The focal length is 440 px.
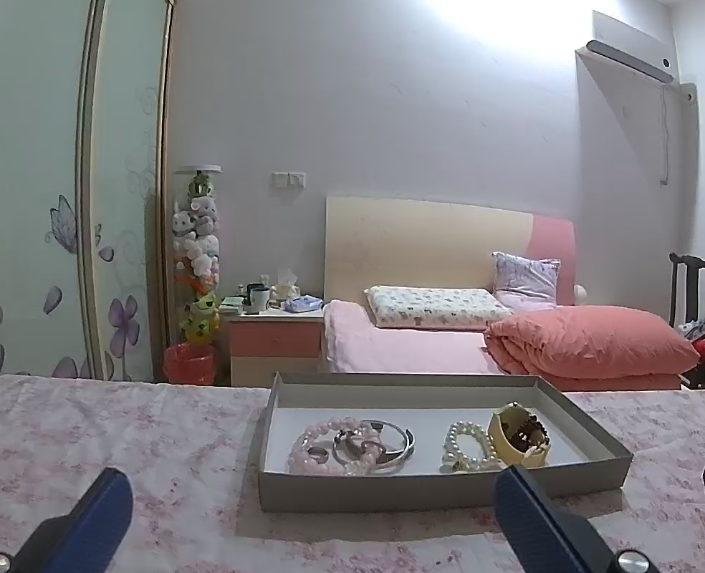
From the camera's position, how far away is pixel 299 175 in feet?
7.435

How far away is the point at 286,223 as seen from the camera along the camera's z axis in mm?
2294

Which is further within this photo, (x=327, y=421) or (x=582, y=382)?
(x=582, y=382)

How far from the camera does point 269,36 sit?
213.5cm

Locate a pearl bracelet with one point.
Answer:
[463, 443]

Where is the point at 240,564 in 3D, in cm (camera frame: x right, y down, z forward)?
(-6.8, 17.2, 22.8)

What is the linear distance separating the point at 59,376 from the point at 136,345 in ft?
2.230

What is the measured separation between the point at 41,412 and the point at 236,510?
11.32 inches

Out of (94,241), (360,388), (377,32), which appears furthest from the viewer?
(377,32)

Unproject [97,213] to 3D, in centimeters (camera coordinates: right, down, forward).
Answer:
(-94.2, -30.6, 144.0)

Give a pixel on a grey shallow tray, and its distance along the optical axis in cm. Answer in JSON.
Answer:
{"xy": [431, 492], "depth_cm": 29.2}

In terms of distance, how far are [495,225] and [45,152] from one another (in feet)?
7.000

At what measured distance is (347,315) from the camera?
2061 millimetres

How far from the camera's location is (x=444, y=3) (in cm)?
219.3

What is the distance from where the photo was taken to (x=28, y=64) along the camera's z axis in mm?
906

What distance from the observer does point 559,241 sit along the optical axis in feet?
7.817

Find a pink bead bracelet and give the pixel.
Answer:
(317,443)

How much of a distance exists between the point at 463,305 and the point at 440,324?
191 millimetres

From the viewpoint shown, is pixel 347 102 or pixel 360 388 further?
pixel 347 102

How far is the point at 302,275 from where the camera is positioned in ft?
7.667
